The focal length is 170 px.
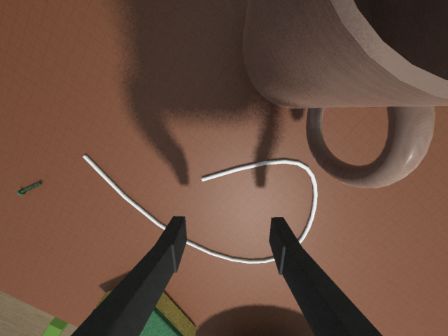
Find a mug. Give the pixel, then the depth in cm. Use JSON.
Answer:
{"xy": [354, 71], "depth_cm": 3.9}

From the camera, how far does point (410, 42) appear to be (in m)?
0.090

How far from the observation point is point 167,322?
0.199 meters

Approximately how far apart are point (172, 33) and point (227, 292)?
0.887 feet

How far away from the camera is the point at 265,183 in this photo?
162 mm

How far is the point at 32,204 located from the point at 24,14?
0.562ft

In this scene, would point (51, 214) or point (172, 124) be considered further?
point (51, 214)

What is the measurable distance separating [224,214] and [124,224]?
0.108m

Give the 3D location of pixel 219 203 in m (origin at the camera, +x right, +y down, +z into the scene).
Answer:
(-0.005, 0.036, 0.172)

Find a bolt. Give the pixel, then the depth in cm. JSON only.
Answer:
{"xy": [24, 191], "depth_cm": 17.3}

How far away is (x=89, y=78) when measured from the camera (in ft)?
0.461

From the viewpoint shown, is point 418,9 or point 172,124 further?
point 172,124

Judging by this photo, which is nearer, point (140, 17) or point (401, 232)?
point (140, 17)

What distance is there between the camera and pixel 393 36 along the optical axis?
3.98 inches

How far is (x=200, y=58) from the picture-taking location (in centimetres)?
13.2

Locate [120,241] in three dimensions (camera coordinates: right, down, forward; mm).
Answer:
(-116, 83, 193)

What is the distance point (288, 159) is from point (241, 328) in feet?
0.786

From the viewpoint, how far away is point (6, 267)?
0.216 m

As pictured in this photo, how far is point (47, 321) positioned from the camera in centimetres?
135.0
